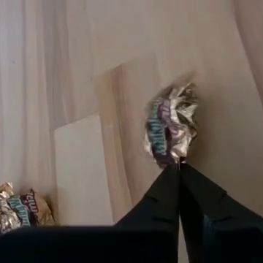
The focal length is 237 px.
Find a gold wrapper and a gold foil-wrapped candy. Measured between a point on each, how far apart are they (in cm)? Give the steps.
Gold wrapper: pixel (174, 159), depth ≈ 10.9 cm
Gold foil-wrapped candy: pixel (172, 125), depth ≈ 11.1 cm
Gap in the image plane ≈ 1.6 cm
Depth gap = 11.1 − 10.9 = 0.2 cm
Total distance = √(gap in the image plane² + depth gap²) = √(1.6² + 0.2²) = 1.6 cm
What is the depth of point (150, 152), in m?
0.12
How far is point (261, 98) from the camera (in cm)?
11.1
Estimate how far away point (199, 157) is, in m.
0.12
